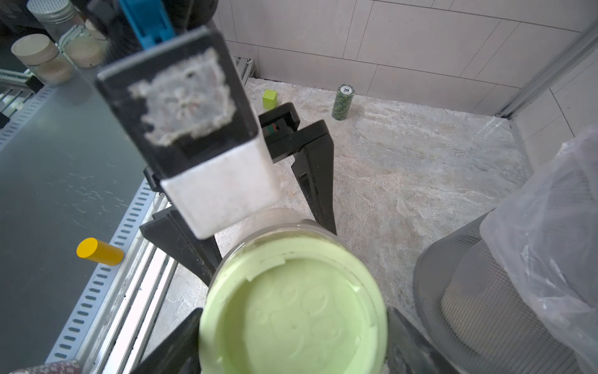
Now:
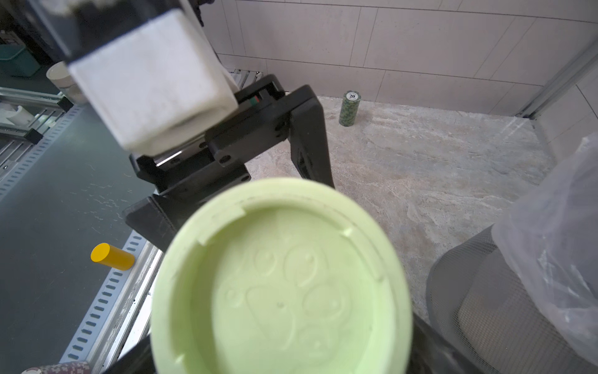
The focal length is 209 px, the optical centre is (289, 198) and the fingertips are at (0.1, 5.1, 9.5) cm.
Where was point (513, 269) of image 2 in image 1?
[499, 263]
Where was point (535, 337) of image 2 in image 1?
[514, 319]
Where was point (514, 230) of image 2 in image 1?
[501, 227]
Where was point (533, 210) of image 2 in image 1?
[518, 209]
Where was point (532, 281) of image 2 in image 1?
[516, 274]
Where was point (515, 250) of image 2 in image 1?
[501, 245]
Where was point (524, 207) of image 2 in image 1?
[510, 206]
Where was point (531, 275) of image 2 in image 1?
[515, 268]
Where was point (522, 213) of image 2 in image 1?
[508, 211]
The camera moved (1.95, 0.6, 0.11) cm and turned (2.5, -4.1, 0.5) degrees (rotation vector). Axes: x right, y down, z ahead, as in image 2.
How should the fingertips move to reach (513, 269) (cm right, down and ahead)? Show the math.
Match in image 1: (499, 263)
Lens distortion: small
Without the rotation = (499, 263) rotated by (-2.5, 4.1, -0.5) degrees = (536, 277)
Parallax in x = 536 - 513 = 23 px
Pixels from centre = 536 - 289 = 247 px
Depth = (focal length * move right - pixels from centre * move ahead) / parallax = (209 * 1.95 - 247 * 0.11) / 23 = (407.55 - 27.17) / 23 = 380.38 / 23 = 16.5 cm
Right of the camera: about 17.7 cm
Down from the camera: about 5.3 cm
From the fingertips = (right, down, depth) - fingertips = (17.7, 5.3, 16.5) - (0.1, 5.1, 9.5) = (17.6, 0.2, 7.0) cm
Would closing now pinch that exact spot? no
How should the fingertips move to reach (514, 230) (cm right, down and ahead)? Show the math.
Match in image 1: (501, 227)
Lens distortion: small
Without the rotation = (501, 227) rotated by (-2.5, 4.1, -0.5) degrees = (536, 237)
Parallax in x = 536 - 514 = 22 px
Pixels from centre = 536 - 289 = 247 px
Depth = (focal length * move right - pixels from centre * move ahead) / parallax = (209 * 1.95 - 247 * 0.11) / 22 = (407.55 - 27.17) / 22 = 380.38 / 22 = 17.3 cm
Right of the camera: about 18.6 cm
Down from the camera: about 2.5 cm
From the fingertips = (right, down, depth) - fingertips = (18.6, 2.5, 17.3) - (0.1, 5.1, 9.5) = (18.5, -2.6, 7.8) cm
Would closing now pinch that exact spot? no
